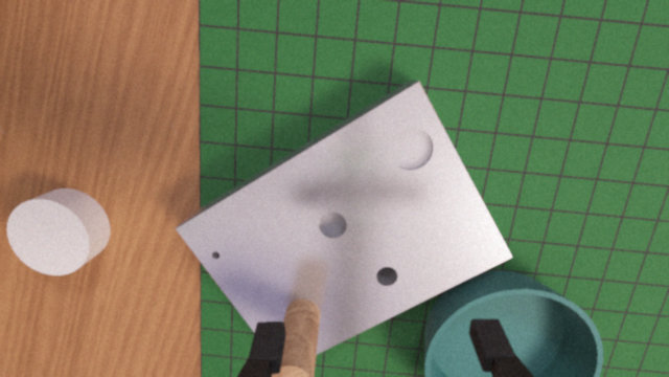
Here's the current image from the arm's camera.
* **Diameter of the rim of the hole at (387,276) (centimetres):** 1.2
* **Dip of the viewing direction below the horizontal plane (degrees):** 73
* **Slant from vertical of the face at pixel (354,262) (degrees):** 90
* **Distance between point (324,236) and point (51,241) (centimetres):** 15.1
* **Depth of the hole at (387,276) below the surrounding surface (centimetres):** 1.8
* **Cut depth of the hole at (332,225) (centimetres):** 1.0
